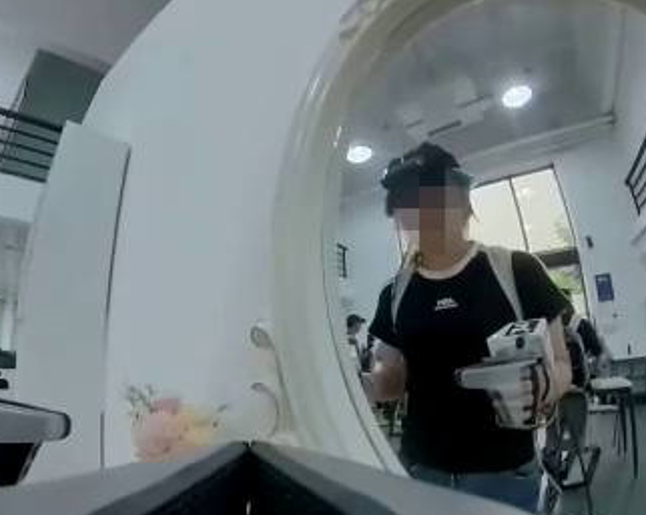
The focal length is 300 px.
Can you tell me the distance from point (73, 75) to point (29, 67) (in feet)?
2.05

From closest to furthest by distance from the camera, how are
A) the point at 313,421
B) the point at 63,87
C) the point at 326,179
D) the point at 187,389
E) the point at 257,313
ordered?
the point at 313,421 → the point at 326,179 → the point at 257,313 → the point at 187,389 → the point at 63,87

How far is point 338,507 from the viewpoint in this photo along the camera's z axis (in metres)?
0.06

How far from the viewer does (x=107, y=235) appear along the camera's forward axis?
0.85 metres

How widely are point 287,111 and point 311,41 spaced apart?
12.7 cm

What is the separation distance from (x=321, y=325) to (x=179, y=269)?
37.7cm

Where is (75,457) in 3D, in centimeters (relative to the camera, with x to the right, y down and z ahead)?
(-70.5, 58.3, 57.8)

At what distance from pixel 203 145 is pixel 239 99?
12.6cm

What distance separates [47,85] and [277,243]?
4.76 m

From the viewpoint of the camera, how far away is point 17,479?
139 mm

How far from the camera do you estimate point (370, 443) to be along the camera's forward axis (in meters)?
0.24

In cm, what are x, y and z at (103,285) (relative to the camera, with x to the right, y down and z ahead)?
(-69.4, 7.6, 80.2)

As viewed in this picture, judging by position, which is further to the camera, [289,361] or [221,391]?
[221,391]

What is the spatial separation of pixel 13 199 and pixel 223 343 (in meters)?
3.47

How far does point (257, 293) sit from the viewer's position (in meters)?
0.39

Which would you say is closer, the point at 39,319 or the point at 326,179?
the point at 326,179

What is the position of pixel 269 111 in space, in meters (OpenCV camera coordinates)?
(-0.077, -0.233, 0.458)

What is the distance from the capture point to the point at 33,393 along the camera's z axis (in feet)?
1.76

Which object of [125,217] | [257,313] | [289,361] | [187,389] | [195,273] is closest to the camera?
[289,361]

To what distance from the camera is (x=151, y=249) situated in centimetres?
65.1

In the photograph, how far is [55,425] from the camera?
0.16 metres

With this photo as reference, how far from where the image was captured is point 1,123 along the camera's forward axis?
216.5cm

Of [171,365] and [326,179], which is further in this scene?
[171,365]
